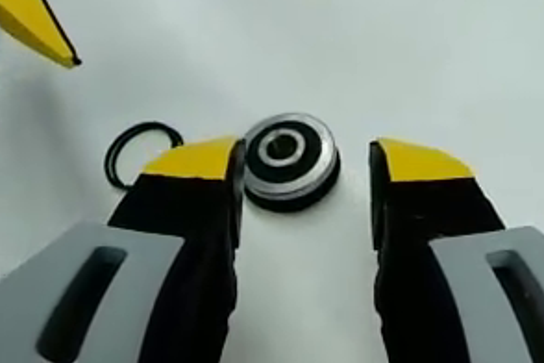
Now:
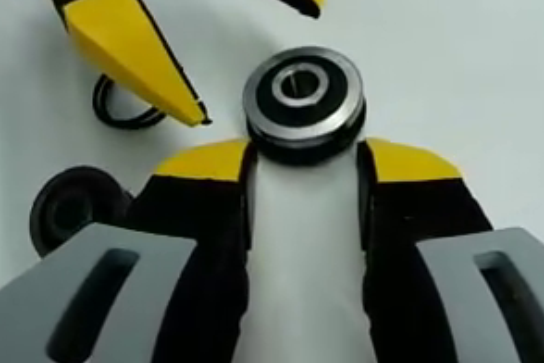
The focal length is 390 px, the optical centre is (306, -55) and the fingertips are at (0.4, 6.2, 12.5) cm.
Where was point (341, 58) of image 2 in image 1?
[315, 121]
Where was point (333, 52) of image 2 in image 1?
[309, 116]
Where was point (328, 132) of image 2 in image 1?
[308, 185]
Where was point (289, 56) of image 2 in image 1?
[272, 123]
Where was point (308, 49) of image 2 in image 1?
[287, 115]
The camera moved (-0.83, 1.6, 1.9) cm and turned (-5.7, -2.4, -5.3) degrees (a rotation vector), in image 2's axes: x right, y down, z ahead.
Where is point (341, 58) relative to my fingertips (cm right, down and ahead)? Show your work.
Same point in image 1: (315, 121)
Lens distortion: large, but it has little effect on this depth
Without the rotation = (315, 121) rotated by (5.7, 2.4, 5.3) degrees = (317, 77)
Disparity in x = 317 − 341 = -24 px
Pixels from centre = 317 − 306 = 11 px
Depth = (focal length × move right − pixels from centre × move ahead) ÷ disparity = (390 × (-0.83) − 11 × 1.9) ÷ (-24) = (-323.7 − 20.9) ÷ (-24) = -344.6 ÷ (-24) = 14.4 cm
Right of the camera = (x − centre x) × depth ÷ focal length = (341 − 306) × 14.4 ÷ 390 = 1.3 cm
Down from the camera = (y − centre y) × depth ÷ focal length = (58 − (-55)) × 14.4 ÷ 390 = 4.2 cm
From the fingertips = (right, down, depth) − fingertips = (1.3, 4.2, 14.4) − (0.4, 6.2, 12.5) = (0.9, -2.0, 1.9) cm
Between the fingers? no
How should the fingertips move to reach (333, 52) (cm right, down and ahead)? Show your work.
Same point in image 1: (309, 116)
Lens distortion: too large to triangulate
Depth ≈ 13.7 cm
Right of the camera ≈ 1.0 cm
Down from the camera ≈ 3.9 cm
From the fingertips = (right, down, depth) − fingertips = (1.0, 3.9, 13.7) − (0.4, 6.2, 12.5) = (0.6, -2.3, 1.2) cm
Between the fingers? no
